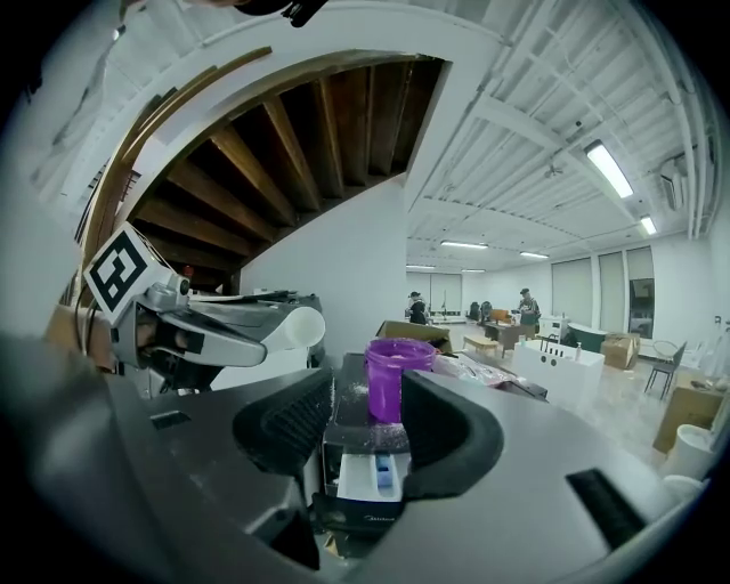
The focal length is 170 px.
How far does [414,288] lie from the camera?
457.7 cm

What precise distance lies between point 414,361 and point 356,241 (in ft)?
5.04

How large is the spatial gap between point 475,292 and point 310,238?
4577 mm

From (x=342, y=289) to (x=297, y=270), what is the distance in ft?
1.64

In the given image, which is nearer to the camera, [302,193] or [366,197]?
[302,193]

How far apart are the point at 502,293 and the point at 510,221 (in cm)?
241.6

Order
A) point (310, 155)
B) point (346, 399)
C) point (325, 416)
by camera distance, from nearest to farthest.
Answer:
point (325, 416)
point (346, 399)
point (310, 155)

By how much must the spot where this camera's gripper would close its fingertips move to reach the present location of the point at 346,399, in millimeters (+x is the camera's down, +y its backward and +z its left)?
(255, -309, 45)

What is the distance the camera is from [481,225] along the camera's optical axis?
304.7 centimetres

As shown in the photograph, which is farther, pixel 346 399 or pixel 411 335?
pixel 411 335

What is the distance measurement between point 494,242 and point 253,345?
5.03 meters

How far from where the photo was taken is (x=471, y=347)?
3.76 meters

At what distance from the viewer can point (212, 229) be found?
1.02m

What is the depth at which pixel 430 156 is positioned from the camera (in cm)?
131.2

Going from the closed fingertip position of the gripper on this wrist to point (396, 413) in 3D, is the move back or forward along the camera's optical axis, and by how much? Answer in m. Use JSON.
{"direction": "forward", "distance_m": 0.219}

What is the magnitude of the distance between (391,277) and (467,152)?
160.0 centimetres

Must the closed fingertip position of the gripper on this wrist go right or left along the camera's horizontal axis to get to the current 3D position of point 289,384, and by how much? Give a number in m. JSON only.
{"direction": "left", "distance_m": 0.027}

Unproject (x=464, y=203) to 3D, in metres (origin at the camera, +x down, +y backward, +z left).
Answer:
(-1.342, -2.437, -1.622)

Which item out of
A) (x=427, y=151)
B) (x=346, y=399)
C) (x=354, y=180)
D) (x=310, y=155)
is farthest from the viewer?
(x=354, y=180)

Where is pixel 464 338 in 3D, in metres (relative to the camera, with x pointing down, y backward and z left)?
(1.344, -3.968, -2.546)

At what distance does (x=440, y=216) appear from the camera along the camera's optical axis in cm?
295.1

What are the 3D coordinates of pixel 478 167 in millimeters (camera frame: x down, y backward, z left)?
(-1393, -1573, -1326)

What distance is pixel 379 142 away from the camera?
121.0 cm

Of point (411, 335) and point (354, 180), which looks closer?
point (411, 335)

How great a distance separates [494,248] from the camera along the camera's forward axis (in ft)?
12.51

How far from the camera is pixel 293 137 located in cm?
81.0

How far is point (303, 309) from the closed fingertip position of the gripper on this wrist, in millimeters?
116
